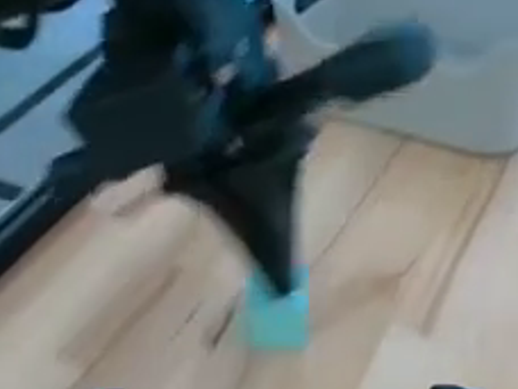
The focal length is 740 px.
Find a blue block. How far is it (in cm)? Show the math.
Pixel: (278, 312)
Endpoints: (246, 309), (307, 309)
Size in pixels = 307 - 246 = 61 px
Real size ≈ 3.2 cm
Distance from the camera = focal length × real size / size in pixels = 740 × 3.2 / 61 = 38.8 cm
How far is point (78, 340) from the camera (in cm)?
40.3
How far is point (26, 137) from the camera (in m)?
2.146
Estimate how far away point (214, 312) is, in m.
0.406
